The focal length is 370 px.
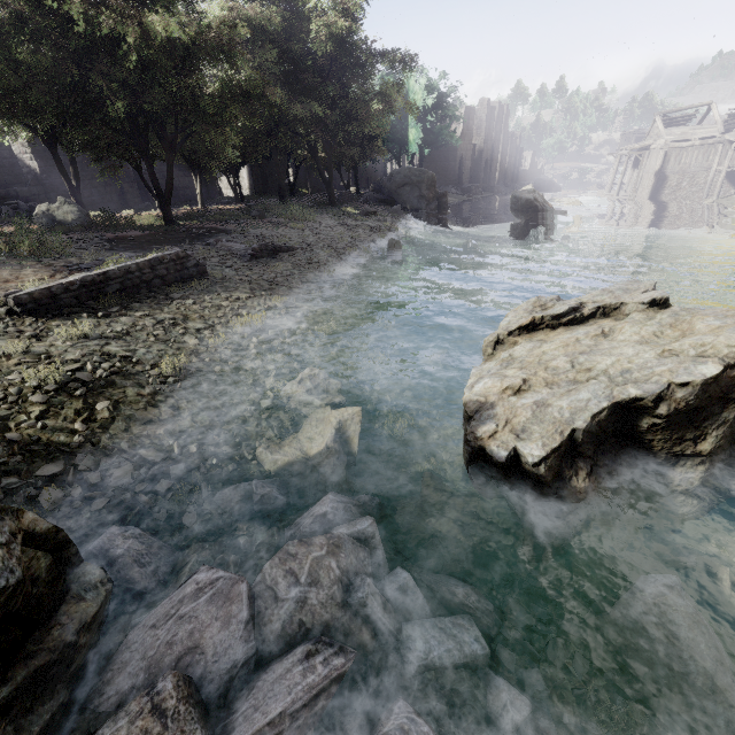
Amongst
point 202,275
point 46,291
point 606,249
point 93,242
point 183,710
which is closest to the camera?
point 183,710

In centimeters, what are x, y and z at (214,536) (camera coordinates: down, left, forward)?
(180, 163, 391)

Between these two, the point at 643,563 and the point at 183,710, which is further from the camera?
the point at 643,563

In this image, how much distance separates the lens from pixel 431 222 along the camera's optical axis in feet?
88.1

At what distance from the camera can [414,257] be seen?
1530 centimetres

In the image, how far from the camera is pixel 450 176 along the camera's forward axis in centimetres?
5297

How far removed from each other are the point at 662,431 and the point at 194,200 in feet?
125

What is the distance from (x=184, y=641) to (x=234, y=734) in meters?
0.66

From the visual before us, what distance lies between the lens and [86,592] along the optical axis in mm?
2785

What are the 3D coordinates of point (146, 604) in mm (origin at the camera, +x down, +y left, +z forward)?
(2004, 1868, 3105)

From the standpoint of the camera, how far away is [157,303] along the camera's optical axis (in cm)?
757

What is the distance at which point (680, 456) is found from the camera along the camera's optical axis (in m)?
3.73

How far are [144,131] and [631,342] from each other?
51.0 ft

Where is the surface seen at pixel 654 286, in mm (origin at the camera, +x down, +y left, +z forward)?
(-1284, -4544, 5828)

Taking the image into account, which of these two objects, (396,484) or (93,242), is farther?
(93,242)

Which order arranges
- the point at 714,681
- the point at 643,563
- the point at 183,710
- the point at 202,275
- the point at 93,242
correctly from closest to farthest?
the point at 183,710 < the point at 714,681 < the point at 643,563 < the point at 202,275 < the point at 93,242

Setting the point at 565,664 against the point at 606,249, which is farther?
the point at 606,249

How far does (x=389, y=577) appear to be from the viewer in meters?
3.37

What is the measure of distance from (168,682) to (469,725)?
2165 mm

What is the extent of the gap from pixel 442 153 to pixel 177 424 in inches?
2292

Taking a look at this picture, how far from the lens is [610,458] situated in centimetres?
363

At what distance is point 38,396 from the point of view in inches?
170

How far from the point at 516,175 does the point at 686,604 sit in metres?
91.7
